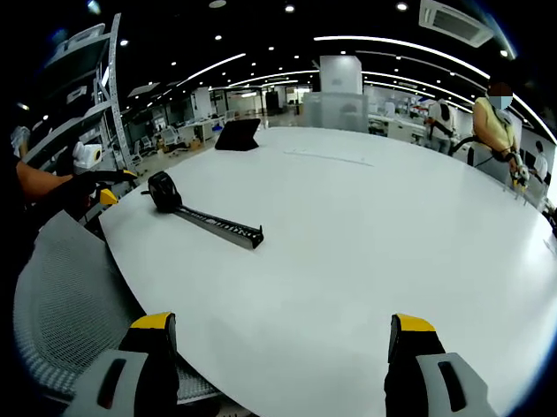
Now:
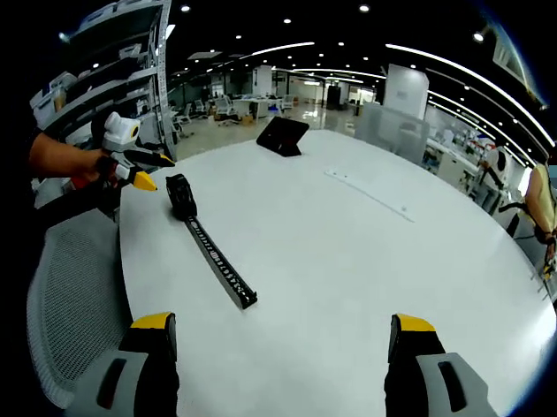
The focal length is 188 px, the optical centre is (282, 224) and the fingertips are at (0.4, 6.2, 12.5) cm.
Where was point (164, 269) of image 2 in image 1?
[161, 256]
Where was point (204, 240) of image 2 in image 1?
[197, 216]
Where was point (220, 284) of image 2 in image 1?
[219, 253]
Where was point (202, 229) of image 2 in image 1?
[192, 210]
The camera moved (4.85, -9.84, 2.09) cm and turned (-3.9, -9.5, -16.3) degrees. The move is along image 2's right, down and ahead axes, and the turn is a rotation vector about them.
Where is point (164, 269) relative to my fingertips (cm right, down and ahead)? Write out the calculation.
Match in image 1: (161, 256)
Lens distortion: too large to triangulate
Estimated depth ≈ 26.6 cm
Right of the camera ≈ -20.1 cm
Down from the camera ≈ 7.5 cm
Offset = (right, down, depth) − fingertips = (-20.1, 7.5, 26.6) − (0.4, 6.2, 12.5) = (-20.5, 1.3, 14.1) cm
Between the fingers? no
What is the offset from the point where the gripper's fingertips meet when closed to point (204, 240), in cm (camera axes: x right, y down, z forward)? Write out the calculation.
Match in image 1: (197, 216)
Lens distortion: too large to triangulate
Estimated depth ≈ 30.9 cm
Right of the camera ≈ -13.7 cm
Down from the camera ≈ 2.9 cm
Offset = (right, down, depth) − fingertips = (-13.7, 2.9, 30.9) − (0.4, 6.2, 12.5) = (-14.1, -3.3, 18.4) cm
Between the fingers? no
